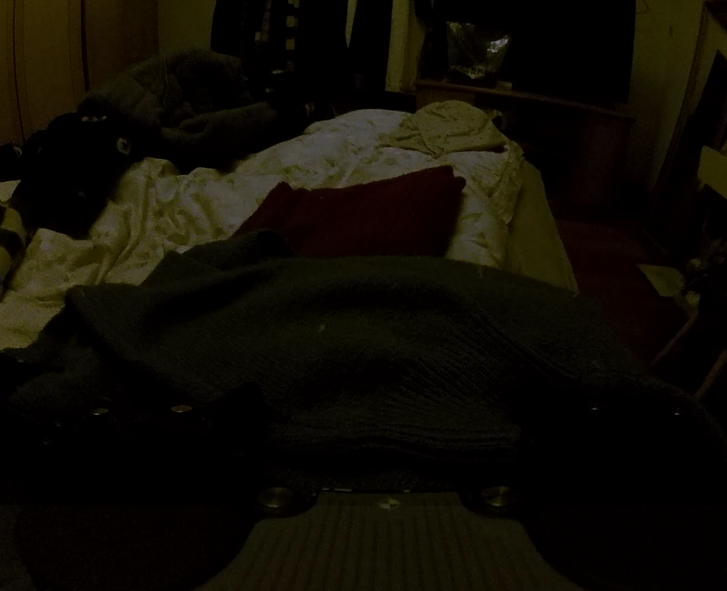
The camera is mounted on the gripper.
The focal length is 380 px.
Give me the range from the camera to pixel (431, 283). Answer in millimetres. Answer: 150
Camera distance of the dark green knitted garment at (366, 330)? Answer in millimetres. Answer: 144
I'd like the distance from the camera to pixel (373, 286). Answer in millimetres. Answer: 157
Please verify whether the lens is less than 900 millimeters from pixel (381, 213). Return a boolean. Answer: True
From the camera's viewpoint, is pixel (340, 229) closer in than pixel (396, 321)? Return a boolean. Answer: False
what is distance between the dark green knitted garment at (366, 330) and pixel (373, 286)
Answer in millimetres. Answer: 22
